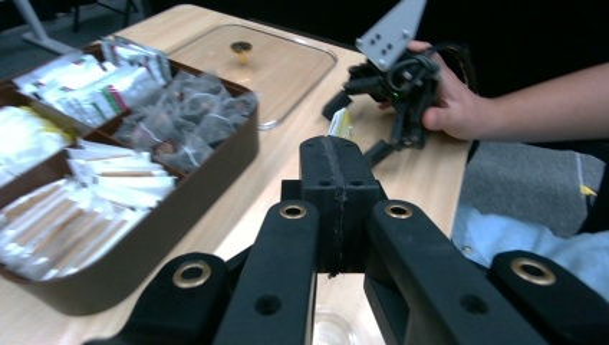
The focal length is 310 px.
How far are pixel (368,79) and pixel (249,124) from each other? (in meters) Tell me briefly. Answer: It comes to 0.161 meters.
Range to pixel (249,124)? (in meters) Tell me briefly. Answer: 0.311 meters or so.
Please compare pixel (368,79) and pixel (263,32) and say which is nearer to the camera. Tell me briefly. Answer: Pixel (368,79), it seems.
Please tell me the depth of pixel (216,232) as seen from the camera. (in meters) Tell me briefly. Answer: 0.294 meters or so.
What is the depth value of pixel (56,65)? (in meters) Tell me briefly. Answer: Looks like 0.359 meters.
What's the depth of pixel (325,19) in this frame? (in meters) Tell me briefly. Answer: Estimated at 0.612 meters.
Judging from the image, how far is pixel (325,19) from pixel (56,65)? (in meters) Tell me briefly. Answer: roughly 0.451 meters
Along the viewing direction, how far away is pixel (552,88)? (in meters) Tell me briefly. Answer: Pixel (552,88) sits about 0.362 meters away.
